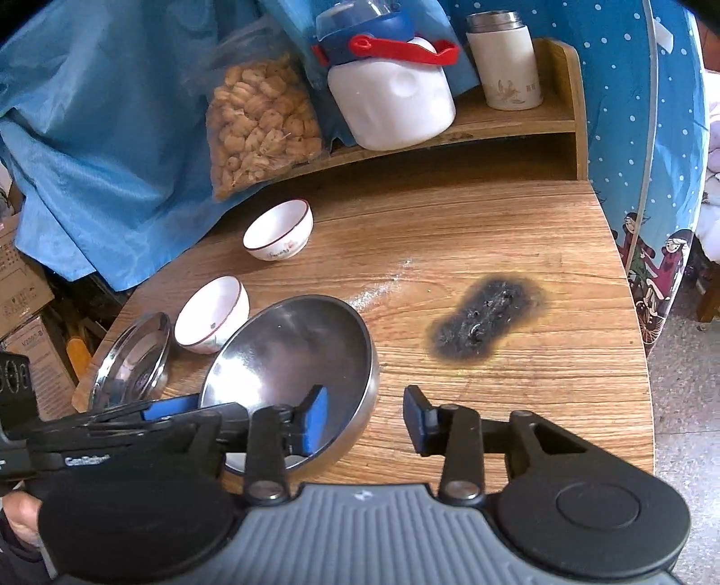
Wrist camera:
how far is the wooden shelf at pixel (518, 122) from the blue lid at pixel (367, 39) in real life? 6.3 inches
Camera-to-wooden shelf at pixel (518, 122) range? 10.3 inches
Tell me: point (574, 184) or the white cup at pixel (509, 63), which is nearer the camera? The white cup at pixel (509, 63)
